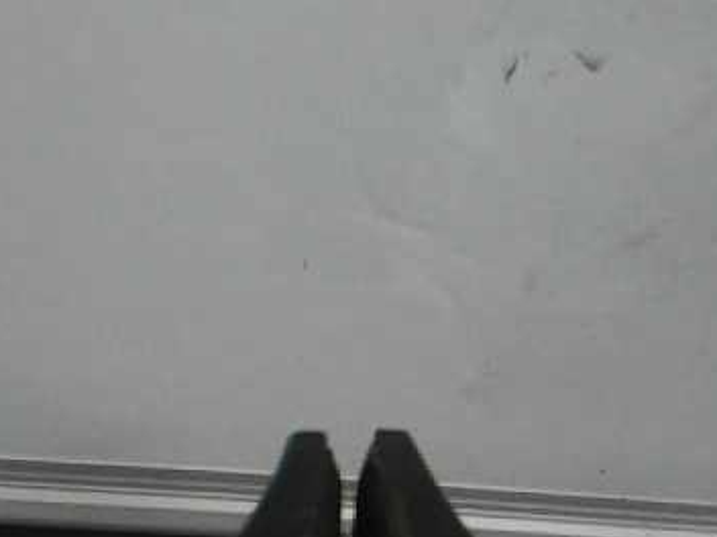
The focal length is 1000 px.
What's the z-distance of pixel (677,116) from the camera? (Unit: inches) Leave out the unit. -> 8.7
Depth comparison between pixel (198,15) and pixel (424,424): which is farther? -> pixel (424,424)
Kindly provide the distance between pixel (603,206) and pixel (198,15). (Unit: inches) Leave out the unit. -> 4.0
Find the distance between pixel (603,206) and the camera. (Unit: inches) Leave out the unit. -> 9.1
